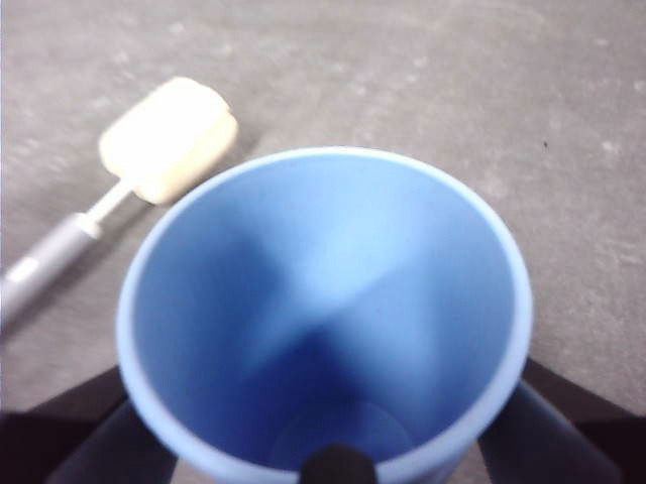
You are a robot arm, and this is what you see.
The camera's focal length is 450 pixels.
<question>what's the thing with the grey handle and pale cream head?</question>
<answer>it looks like a small tool with a chunky cream block-shaped head, maybe a sponge or brush.</answer>
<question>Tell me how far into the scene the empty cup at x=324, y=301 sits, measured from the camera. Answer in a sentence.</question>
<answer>The empty cup at x=324, y=301 has a depth from the camera of 14.4 cm.</answer>
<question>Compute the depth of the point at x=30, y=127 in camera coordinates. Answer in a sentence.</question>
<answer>The distance from the camera to the point at x=30, y=127 comes out to 35.8 cm.</answer>
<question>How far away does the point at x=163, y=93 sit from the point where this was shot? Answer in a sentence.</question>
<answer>From the viewpoint of this photo, the point at x=163, y=93 is 29.2 cm away.</answer>
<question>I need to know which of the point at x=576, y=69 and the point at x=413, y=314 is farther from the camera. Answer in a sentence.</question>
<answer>Of the two, the point at x=576, y=69 and the point at x=413, y=314, the farther is the point at x=576, y=69.</answer>
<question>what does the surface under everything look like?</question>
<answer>it's a dull grey-brown surface with some lighter marks on it.</answer>
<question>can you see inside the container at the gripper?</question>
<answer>yes, you can</answer>
